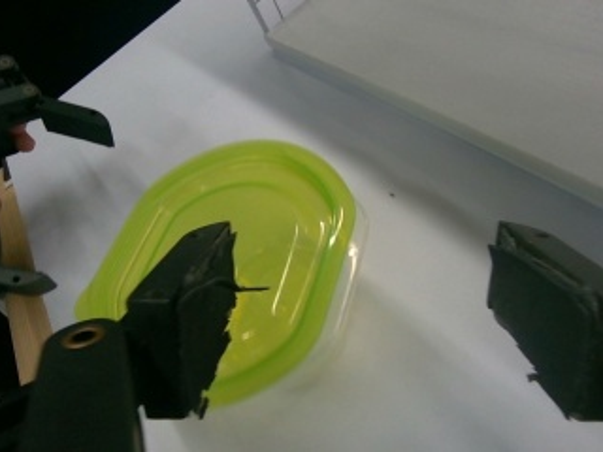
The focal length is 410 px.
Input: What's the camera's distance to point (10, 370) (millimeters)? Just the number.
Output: 437
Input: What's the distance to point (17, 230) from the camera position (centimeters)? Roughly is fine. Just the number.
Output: 36
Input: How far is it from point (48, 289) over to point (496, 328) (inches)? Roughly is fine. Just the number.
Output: 8
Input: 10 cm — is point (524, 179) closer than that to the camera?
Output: No.
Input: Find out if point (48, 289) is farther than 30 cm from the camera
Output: No.
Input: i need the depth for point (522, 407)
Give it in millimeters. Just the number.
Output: 139
